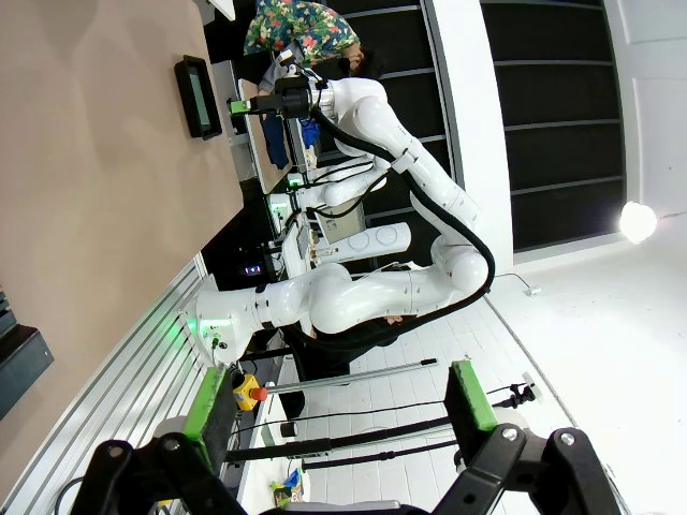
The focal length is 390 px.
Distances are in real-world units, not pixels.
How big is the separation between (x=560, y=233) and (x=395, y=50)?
11.184 ft

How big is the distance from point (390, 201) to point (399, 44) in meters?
2.024

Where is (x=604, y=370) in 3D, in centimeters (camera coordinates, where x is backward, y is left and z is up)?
(-283.7, -236.1, -96.1)

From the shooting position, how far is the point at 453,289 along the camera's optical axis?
0.863 m

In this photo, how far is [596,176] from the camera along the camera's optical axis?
4.746 meters

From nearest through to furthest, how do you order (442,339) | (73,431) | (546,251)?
(73,431) < (442,339) < (546,251)

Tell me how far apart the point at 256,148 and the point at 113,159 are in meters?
1.471

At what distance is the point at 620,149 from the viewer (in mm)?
4623

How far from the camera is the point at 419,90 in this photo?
4.444 meters

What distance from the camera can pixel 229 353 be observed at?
944mm

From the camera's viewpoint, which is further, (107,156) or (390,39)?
(390,39)

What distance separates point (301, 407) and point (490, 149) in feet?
11.981

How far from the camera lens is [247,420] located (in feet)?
3.398

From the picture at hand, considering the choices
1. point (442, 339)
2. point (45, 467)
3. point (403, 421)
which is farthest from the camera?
point (442, 339)

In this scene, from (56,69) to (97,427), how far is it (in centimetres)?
50.2

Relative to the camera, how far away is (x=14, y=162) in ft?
0.847

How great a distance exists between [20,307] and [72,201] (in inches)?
5.68

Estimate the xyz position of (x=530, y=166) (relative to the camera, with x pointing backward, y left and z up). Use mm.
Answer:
(-4669, -2524, 1298)

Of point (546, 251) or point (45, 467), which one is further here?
point (546, 251)

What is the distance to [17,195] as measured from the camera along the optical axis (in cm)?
26.2

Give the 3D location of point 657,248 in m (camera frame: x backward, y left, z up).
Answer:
(-4.420, -4.700, 0.230)

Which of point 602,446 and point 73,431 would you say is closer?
point 73,431

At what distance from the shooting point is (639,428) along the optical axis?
2168 millimetres
